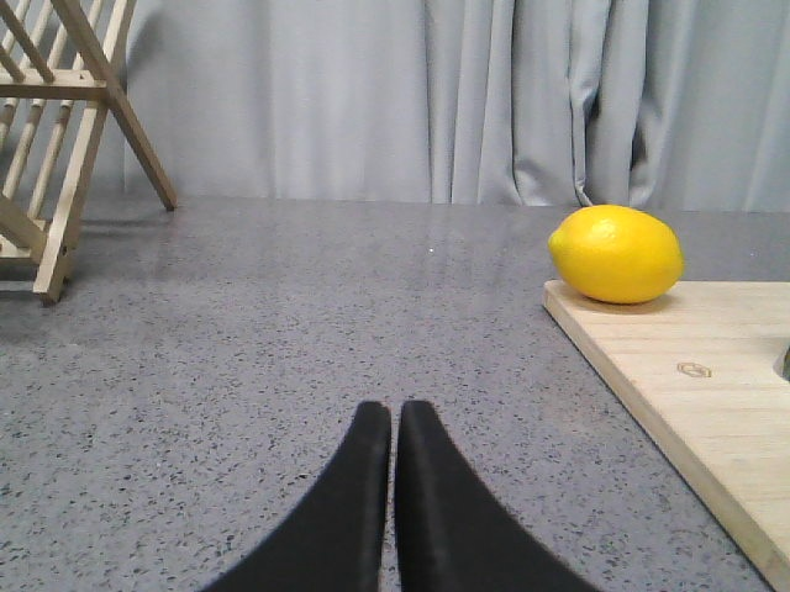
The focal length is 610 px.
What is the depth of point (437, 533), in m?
0.070
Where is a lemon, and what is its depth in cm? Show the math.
Location: (616, 253)
Endpoints: (551, 254), (683, 254)
Size in pixels = 683 - 551 = 132 px
True size ~ 8.2 cm
Depth = focal length * true size / size in pixels = 610 * 8.2 / 132 = 37.9 cm
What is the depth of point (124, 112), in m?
0.527
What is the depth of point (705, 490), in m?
0.255
